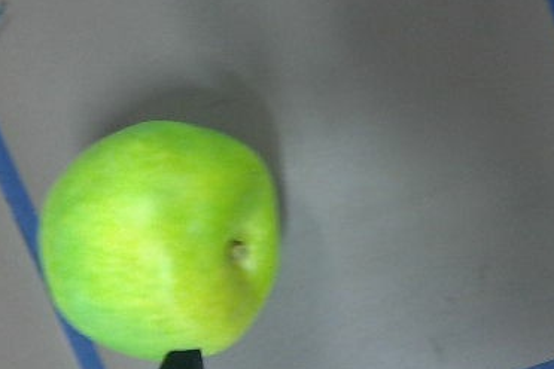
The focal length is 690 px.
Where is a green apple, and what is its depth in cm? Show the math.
Position in the image: (160, 238)
Edge pixels: (39, 240), (277, 240)
Size in pixels = 277 - 39 = 238 px
Physical size ≈ 8.1 cm
Distance from the camera = focal length × physical size / size in pixels = 690 × 8.1 / 238 = 23.5 cm
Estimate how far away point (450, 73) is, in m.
0.275
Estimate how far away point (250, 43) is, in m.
0.274
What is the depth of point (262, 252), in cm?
24.2
